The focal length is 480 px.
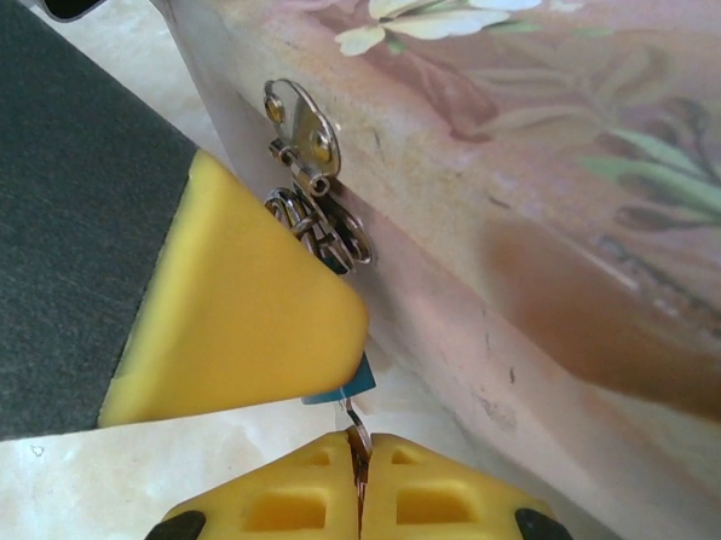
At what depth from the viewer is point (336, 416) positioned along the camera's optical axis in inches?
6.15

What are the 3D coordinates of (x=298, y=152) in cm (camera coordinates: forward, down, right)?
(9.3, -2.3, -1.2)

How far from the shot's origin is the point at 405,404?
15.3cm

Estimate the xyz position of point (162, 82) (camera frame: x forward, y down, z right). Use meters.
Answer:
(0.310, -0.123, -0.130)

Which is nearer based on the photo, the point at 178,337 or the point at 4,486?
the point at 178,337

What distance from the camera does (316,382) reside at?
0.249 feet

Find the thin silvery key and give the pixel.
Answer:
(351, 418)

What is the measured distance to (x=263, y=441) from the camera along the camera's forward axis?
0.523 feet

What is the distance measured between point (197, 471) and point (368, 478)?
11.1cm

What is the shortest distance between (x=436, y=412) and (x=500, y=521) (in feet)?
0.294

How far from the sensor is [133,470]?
0.546ft

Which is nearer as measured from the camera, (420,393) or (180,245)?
(180,245)

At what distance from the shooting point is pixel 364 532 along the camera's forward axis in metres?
0.059

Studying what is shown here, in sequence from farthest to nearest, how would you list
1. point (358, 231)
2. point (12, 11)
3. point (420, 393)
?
point (420, 393) → point (358, 231) → point (12, 11)

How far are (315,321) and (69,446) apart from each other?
0.161 m

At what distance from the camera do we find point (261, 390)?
68mm

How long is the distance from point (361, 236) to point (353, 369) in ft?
0.092

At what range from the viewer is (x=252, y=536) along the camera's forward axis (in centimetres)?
5.8
